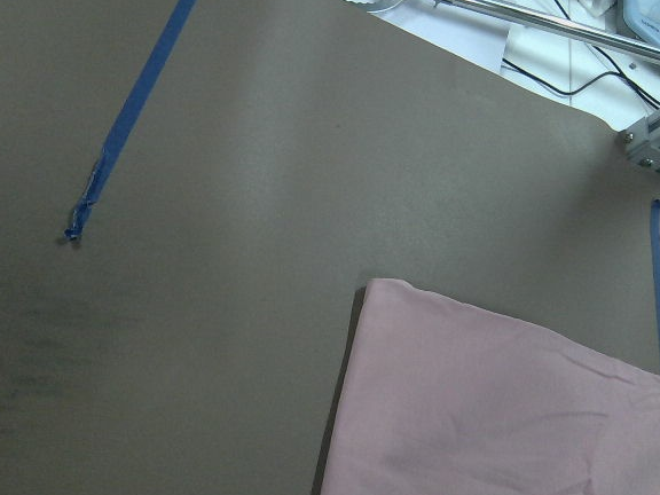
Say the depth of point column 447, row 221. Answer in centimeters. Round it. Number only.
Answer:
36
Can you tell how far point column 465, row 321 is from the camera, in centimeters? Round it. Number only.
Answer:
33
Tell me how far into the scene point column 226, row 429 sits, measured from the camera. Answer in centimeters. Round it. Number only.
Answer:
26
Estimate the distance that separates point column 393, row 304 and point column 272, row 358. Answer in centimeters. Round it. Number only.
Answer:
8
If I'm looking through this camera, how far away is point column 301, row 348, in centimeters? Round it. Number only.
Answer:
29
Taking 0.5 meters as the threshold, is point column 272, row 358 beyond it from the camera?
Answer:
no
